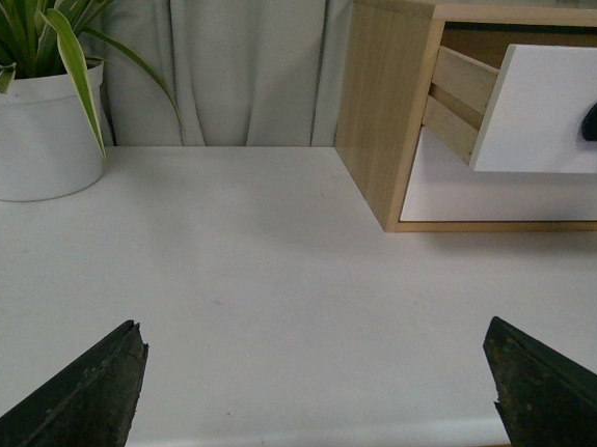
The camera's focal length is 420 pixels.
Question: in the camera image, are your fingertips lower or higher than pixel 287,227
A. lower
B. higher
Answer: A. lower

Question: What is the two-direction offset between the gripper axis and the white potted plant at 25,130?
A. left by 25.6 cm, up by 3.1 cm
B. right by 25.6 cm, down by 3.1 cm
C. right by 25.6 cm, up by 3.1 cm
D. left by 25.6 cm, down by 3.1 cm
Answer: D. left by 25.6 cm, down by 3.1 cm

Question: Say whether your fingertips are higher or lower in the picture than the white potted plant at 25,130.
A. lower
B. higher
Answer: A. lower

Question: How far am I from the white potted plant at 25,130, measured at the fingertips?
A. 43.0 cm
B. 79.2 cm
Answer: A. 43.0 cm

